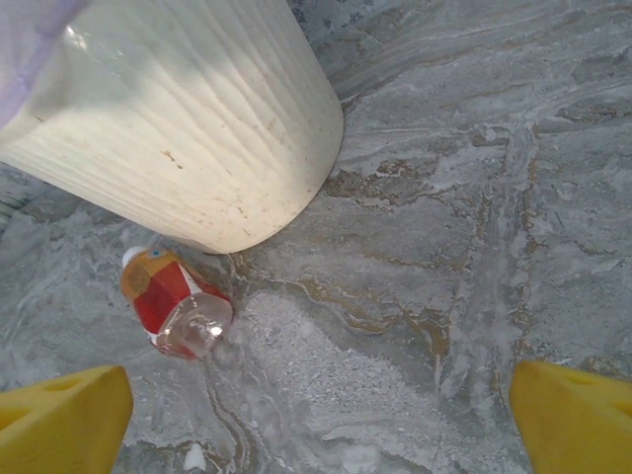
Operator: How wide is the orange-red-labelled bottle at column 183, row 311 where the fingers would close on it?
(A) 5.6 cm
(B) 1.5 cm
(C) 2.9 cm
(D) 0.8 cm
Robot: (A)
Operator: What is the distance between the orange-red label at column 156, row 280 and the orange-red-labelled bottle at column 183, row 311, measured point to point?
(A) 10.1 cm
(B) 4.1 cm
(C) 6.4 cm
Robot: (B)
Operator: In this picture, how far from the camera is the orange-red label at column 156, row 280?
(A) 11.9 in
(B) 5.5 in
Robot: (A)
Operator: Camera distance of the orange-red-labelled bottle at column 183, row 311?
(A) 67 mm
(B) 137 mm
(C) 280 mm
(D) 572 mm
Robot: (C)
